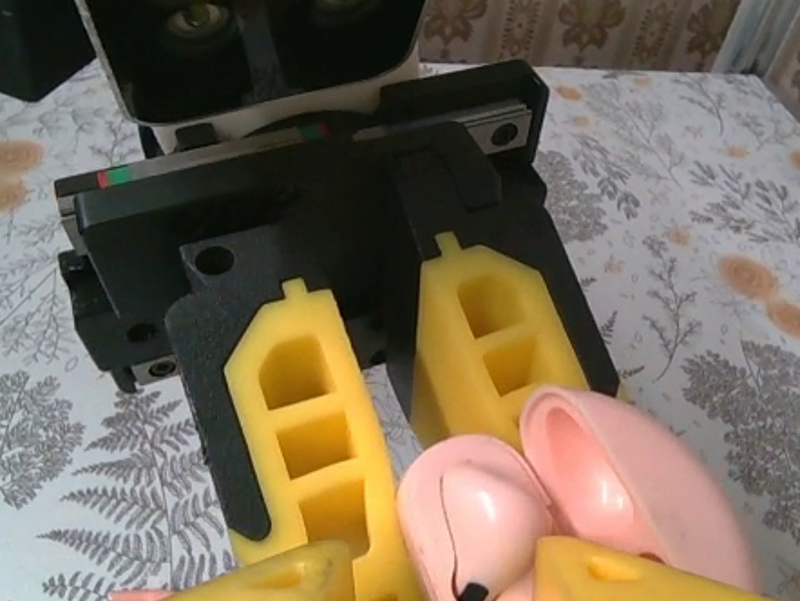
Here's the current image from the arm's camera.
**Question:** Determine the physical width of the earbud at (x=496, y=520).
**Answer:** ~1.3 cm

